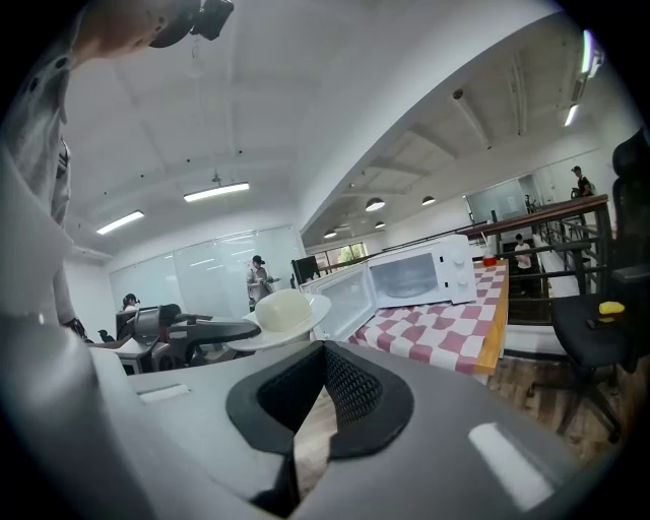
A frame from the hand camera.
Input: checking depth order, the spot at x=427, y=214 or the spot at x=458, y=333 nearer the camera?
Output: The spot at x=458, y=333.
Input: More than 30 in between the camera and the microwave at x=417, y=273? Reply YES or NO.
Output: NO.
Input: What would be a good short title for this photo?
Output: Gripper's view of a busy workspace
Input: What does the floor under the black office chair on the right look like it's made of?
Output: It looks like wood, or a wood-patterned flooring.
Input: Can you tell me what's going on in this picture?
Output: A fisheye view past a grey gripper with black fingers shows an open white microwave on a checkered tablecloth in a bright indoor space, with chairs, railings and a few people in the background.
Input: At what distance from the camera does the point at x=318, y=310 appear?
Output: Around 8.5 in.
